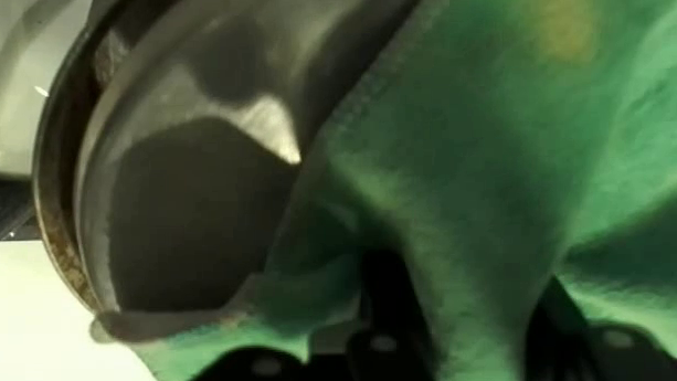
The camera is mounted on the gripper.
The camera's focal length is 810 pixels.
Could you check which is nearer to the camera, the lid located at x=221, y=12 or the spot at pixel x=631, y=272? Answer in a sentence.
Between the lid located at x=221, y=12 and the spot at pixel x=631, y=272, the lens is nearest to the lid located at x=221, y=12.

Hey, which is nearer the camera, the green cloth located at x=540, y=101 or the spot at pixel x=251, y=251? Answer in a sentence.
Of the spot at pixel x=251, y=251 and the green cloth located at x=540, y=101, the one nearer the lens is the green cloth located at x=540, y=101.

need distance the spot at pixel x=426, y=203 to the green cloth located at x=540, y=101
Use mm. Answer in a sentence.
Measured in 3D, the distance from the spot at pixel x=426, y=203 to the green cloth located at x=540, y=101 is 25mm.

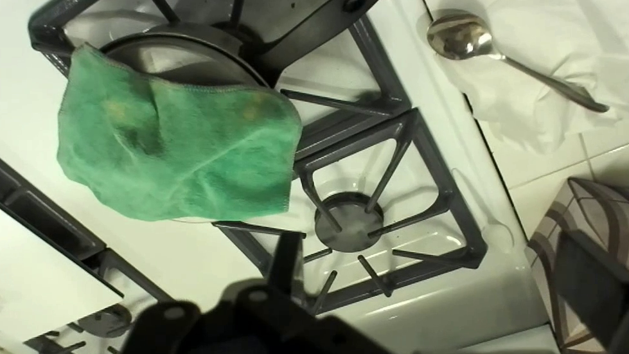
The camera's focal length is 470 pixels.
Could you check which is nearer to the camera, the spot at pixel x=391, y=348 or the soft cloth located at x=180, y=147? Answer in a sentence.
Between the spot at pixel x=391, y=348 and the soft cloth located at x=180, y=147, the lens is nearest to the soft cloth located at x=180, y=147.

Hey, which is nearer the camera, the spot at pixel x=439, y=342 or the striped tissue box located at x=623, y=232? Answer in a sentence.
Of the striped tissue box located at x=623, y=232 and the spot at pixel x=439, y=342, the one nearer the lens is the striped tissue box located at x=623, y=232.

need distance the soft cloth located at x=180, y=147 to the small dark grey pot located at x=212, y=35
Use mm. Answer in a sentence.
Measured in 3D, the distance from the soft cloth located at x=180, y=147 to the small dark grey pot located at x=212, y=35 is 92mm.

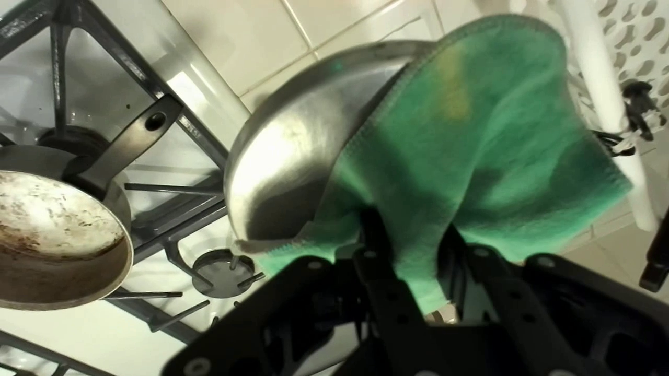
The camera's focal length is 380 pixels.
Could you check which is nearer to the camera, the spot at pixel x=592, y=63 or the pot located at x=68, y=284? Answer in a sentence.
Between the spot at pixel x=592, y=63 and the pot located at x=68, y=284, the lens is nearest to the spot at pixel x=592, y=63.

Hey, which is nearer the camera, the spot at pixel x=413, y=165 or the spot at pixel x=62, y=153? Answer in a sentence.
Of the spot at pixel x=62, y=153 and the spot at pixel x=413, y=165, the one nearer the lens is the spot at pixel x=413, y=165.

need distance the pot located at x=68, y=284 to the spot at pixel x=423, y=292
Use mm. Answer in a sentence.
Measured in 3D, the distance from the pot located at x=68, y=284 to the spot at pixel x=423, y=292 is 381mm.

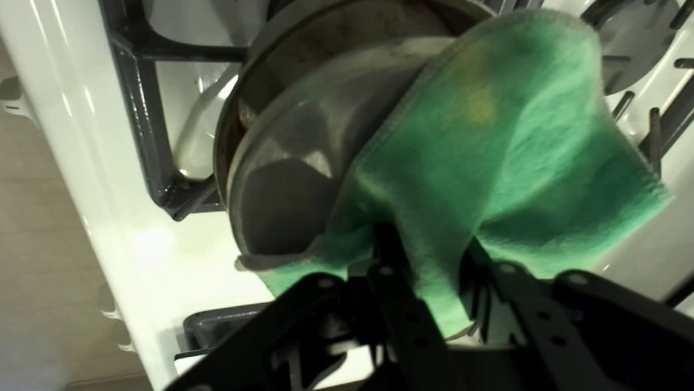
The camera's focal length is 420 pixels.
Could you check which is nearer to the camera, the stove located at x=199, y=260 or the green cloth located at x=512, y=140? Answer in a sentence.
Between the stove located at x=199, y=260 and the green cloth located at x=512, y=140, the lens is nearest to the green cloth.

Hey, which is nearer the camera, the spot at pixel x=22, y=162 or the cloth-draped grey lid located at x=296, y=163? Answer in a sentence.
Of the cloth-draped grey lid located at x=296, y=163 and the spot at pixel x=22, y=162, the one nearer the lens is the cloth-draped grey lid located at x=296, y=163.

need distance the stove located at x=199, y=260 to the cloth-draped grey lid located at x=296, y=163
Use mm. Answer in a sentence.
Measured in 3D, the distance from the stove located at x=199, y=260 to the cloth-draped grey lid located at x=296, y=163 is 248mm.

